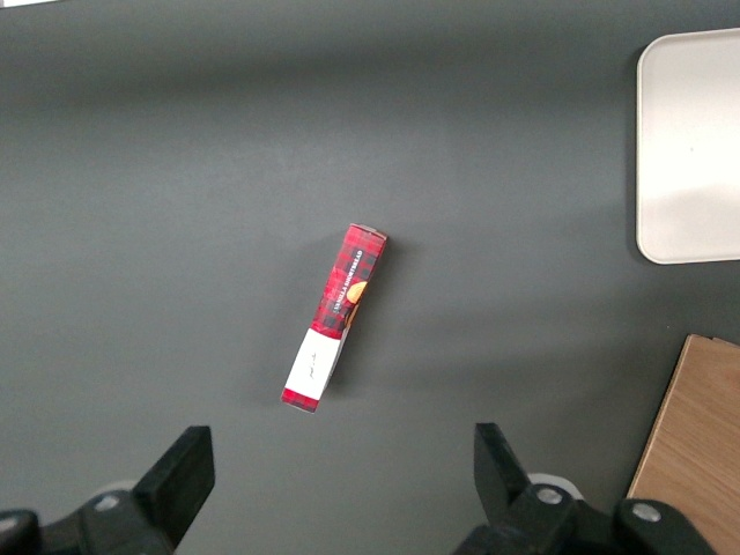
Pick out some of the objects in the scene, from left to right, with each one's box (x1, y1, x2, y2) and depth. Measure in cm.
1. red shortbread box: [282, 224, 387, 413]; 47.0 cm
2. white plastic tray: [637, 29, 740, 264]; 50.7 cm

